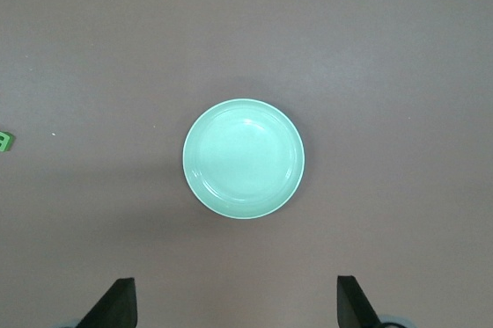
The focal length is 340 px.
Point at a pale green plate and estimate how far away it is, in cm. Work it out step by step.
Position in the image: (242, 158)
Edge pixels: (200, 116), (286, 201)
Apparent size = √((286 − 200)² + (201 − 116)²) = 121 px
Real size ≈ 19.8 cm
Distance = focal length × real size ÷ apparent size = 340 × 19.8 ÷ 121 = 55.6 cm
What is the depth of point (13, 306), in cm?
62.1
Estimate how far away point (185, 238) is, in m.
0.597
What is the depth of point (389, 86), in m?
0.555
